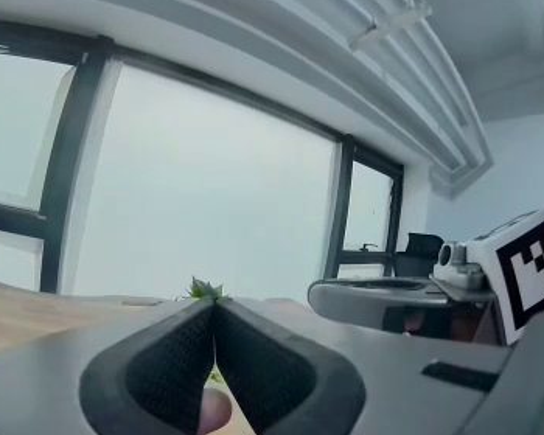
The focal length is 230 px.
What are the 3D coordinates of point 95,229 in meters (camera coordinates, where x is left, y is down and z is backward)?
(0.772, 0.073, -0.854)

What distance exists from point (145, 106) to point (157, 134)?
15.3 cm

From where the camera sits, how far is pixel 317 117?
1470 mm

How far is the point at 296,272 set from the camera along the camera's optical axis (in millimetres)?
1601

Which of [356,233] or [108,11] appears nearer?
[108,11]

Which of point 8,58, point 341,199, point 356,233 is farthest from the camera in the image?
point 356,233

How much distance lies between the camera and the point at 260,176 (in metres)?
1.343

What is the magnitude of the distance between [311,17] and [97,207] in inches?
51.62

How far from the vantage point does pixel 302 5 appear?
0.782 m

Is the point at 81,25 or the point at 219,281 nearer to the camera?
the point at 81,25

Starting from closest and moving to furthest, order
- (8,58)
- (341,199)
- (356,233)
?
(8,58)
(341,199)
(356,233)

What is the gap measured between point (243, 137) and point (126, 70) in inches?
27.95

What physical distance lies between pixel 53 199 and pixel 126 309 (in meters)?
0.554

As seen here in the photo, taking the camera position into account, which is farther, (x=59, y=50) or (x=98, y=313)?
(x=59, y=50)

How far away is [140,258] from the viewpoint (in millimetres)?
995

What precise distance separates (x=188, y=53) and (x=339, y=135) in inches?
47.10

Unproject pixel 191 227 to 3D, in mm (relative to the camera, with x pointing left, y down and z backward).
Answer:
(396, 57, -1132)

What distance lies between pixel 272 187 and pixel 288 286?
66.5 centimetres

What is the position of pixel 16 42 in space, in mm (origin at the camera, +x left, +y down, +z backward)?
(1071, -765, -453)

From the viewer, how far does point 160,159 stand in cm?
99.6

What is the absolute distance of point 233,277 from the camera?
131.5 centimetres

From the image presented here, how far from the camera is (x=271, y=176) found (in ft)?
4.563

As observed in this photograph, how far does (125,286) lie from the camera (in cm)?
96.2
